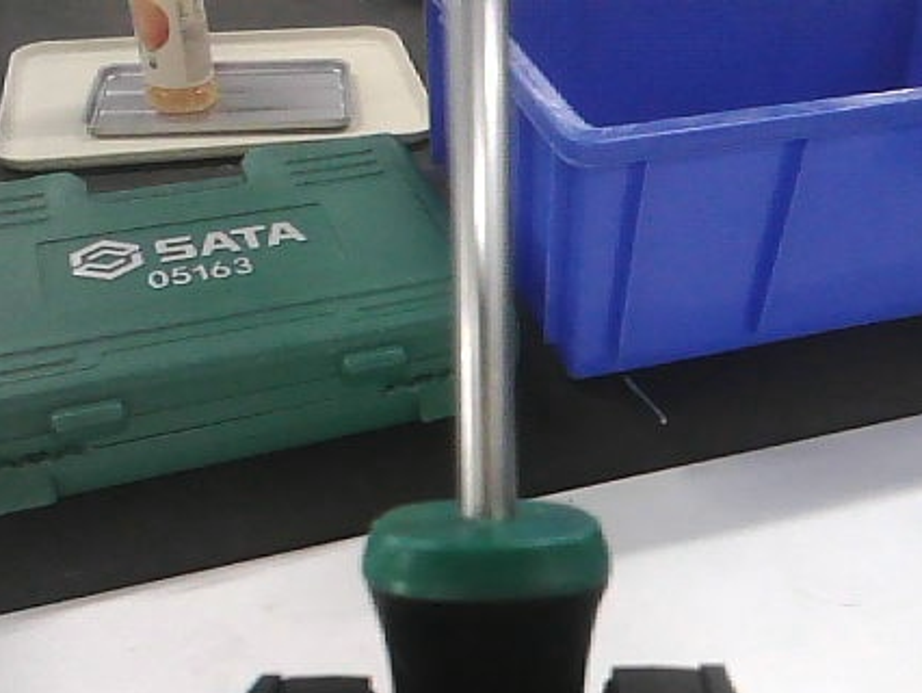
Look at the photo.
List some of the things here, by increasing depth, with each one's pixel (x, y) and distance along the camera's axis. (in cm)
- orange and white bottle: [172, 35], 92.7 cm
- gray metal plate: [301, 96], 99.5 cm

